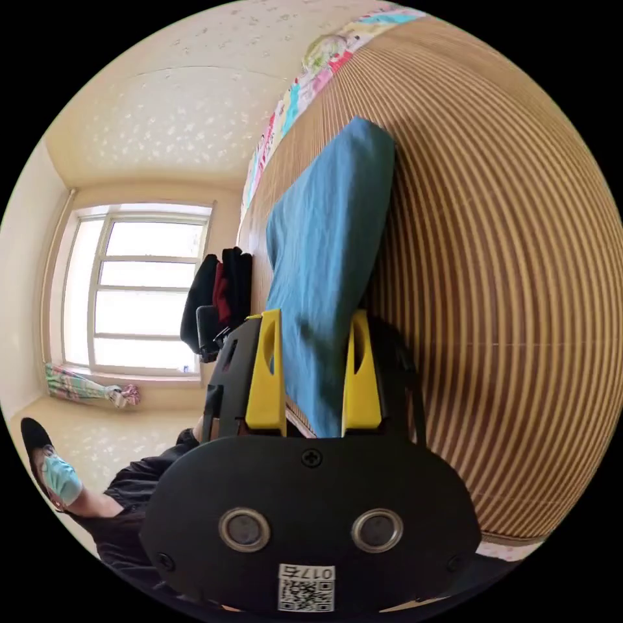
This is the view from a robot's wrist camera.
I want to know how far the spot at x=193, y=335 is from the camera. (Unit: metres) Roughly 0.634 m from the viewpoint.
